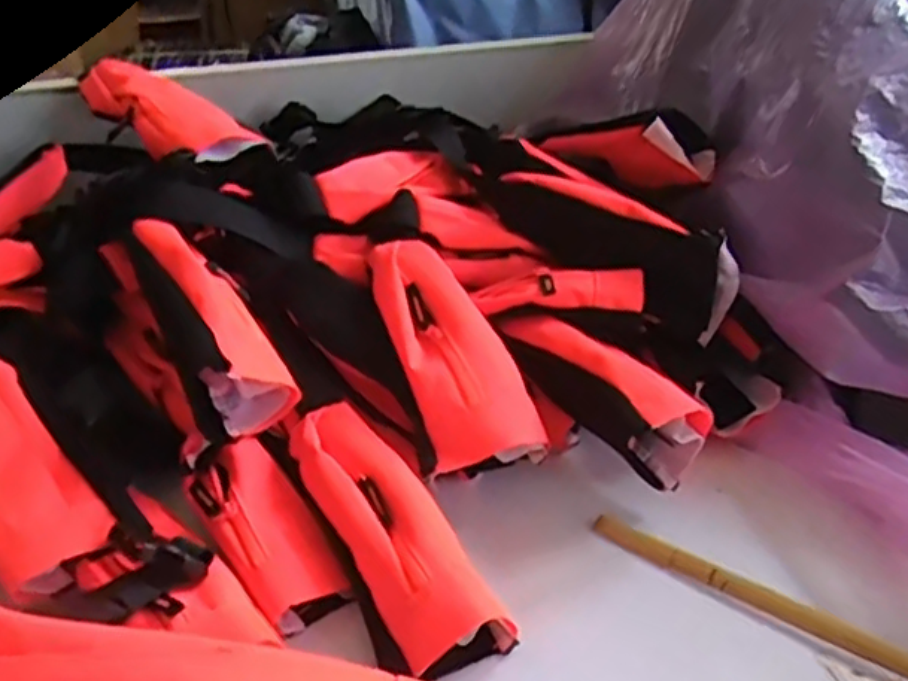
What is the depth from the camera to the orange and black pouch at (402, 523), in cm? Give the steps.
Edges: (323, 408), (467, 662)
Real size across the line of sight ~ 20.8 cm
Apparent size = sqrt((467 - 323)**2 + (662 - 408)**2) = 292 px
Focal length ~ 830 px
Depth = focal length * real size / apparent size = 830 * 20.8 / 292 = 59.1 cm
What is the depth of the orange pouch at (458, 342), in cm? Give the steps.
Edges: (407, 239), (486, 462)
Real size across the line of sight ~ 18.9 cm
Apparent size = sqrt((486 - 407)**2 + (462 - 239)**2) = 237 px
Depth = focal length * real size / apparent size = 830 * 18.9 / 237 = 66.2 cm
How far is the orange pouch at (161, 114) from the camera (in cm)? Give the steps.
Edges: (94, 65), (235, 151)
Real size across the line of sight ~ 16.1 cm
Apparent size = sqrt((235 - 94)**2 + (151 - 65)**2) = 165 px
Depth = focal length * real size / apparent size = 830 * 16.1 / 165 = 81.0 cm
